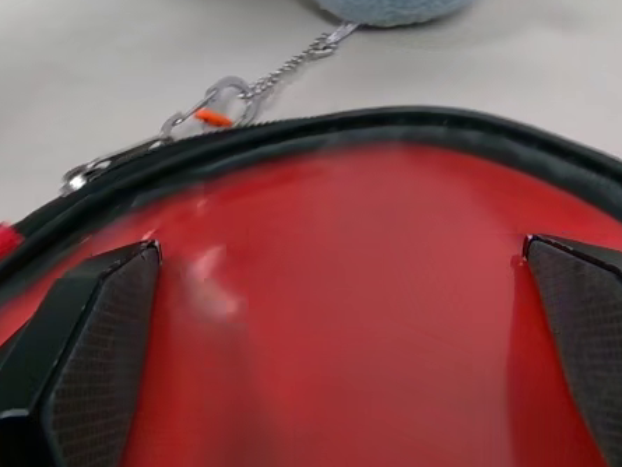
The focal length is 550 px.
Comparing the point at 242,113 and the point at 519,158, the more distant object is the point at 242,113.
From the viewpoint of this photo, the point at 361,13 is 174 mm away.
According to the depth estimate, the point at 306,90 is 161 mm from the camera.
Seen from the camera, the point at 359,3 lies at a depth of 172 mm.
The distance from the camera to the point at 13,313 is 96 mm.
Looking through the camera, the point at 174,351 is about 98 mm away.
